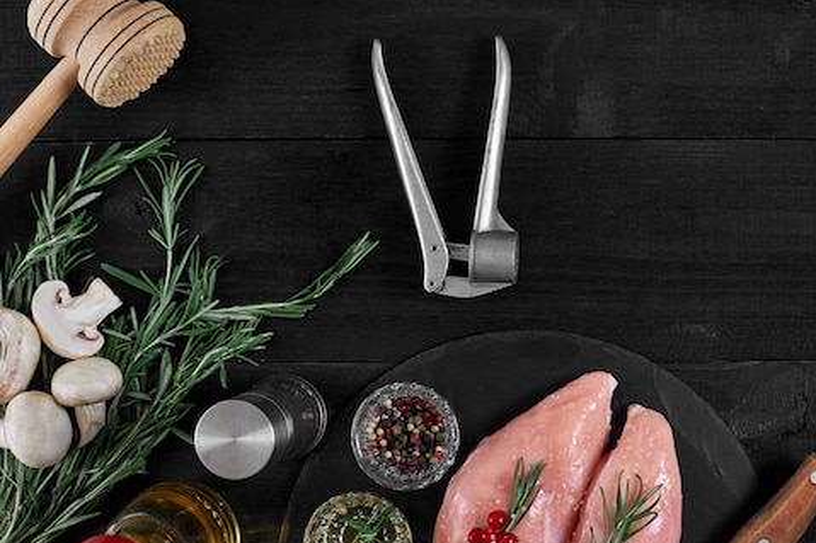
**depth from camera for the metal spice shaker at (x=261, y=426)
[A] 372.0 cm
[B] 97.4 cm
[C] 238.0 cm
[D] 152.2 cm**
[B]

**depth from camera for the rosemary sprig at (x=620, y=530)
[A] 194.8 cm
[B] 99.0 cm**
[B]

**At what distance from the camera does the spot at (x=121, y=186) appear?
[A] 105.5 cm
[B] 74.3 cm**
[A]

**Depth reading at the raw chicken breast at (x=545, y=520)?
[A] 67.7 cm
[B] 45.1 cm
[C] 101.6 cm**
[C]

